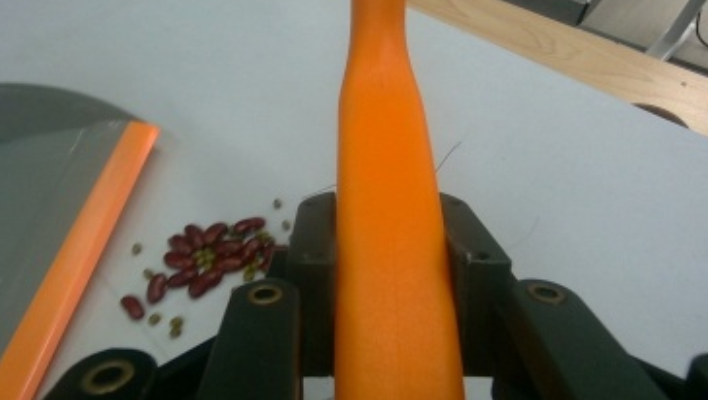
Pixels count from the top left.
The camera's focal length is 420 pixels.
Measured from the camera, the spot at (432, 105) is twenty-eight centimetres away.
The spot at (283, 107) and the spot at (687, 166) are twenty-five centimetres apart.
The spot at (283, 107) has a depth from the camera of twenty-eight centimetres.
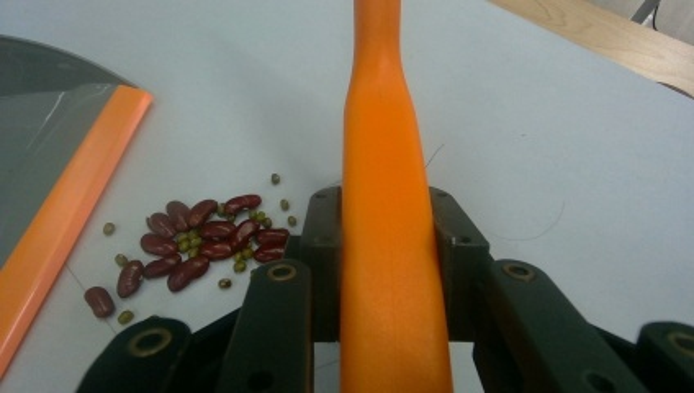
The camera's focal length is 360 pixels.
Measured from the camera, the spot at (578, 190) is eighteen centimetres away.
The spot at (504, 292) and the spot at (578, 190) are fourteen centimetres apart.
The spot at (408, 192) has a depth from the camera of nine centimetres.
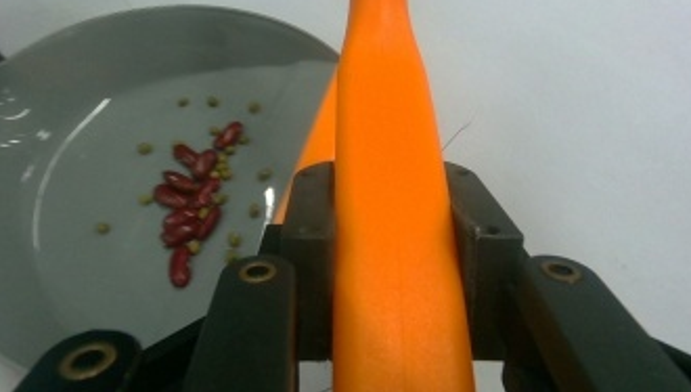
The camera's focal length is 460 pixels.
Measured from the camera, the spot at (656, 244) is eighteen centimetres away.
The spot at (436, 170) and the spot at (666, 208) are sixteen centimetres apart.
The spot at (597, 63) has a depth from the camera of twenty-four centimetres.
